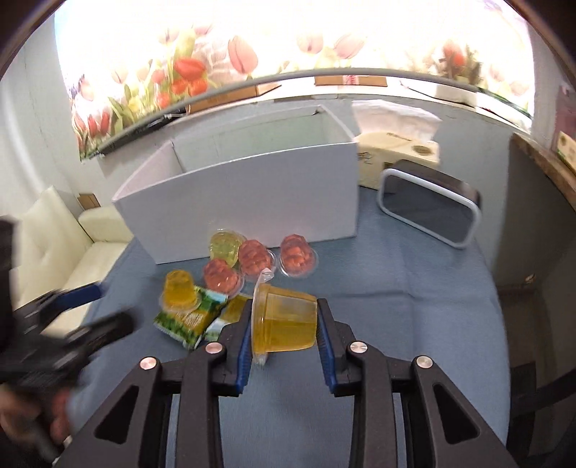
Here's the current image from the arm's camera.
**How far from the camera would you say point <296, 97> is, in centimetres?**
About 39.8 cm.

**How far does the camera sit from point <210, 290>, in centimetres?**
About 22.5 cm.

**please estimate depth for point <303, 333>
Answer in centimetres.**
About 10.3 cm.

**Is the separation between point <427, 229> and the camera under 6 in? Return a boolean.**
False

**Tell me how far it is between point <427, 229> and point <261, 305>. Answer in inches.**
About 9.4 in.

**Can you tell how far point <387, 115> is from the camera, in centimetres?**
About 24.2 cm.

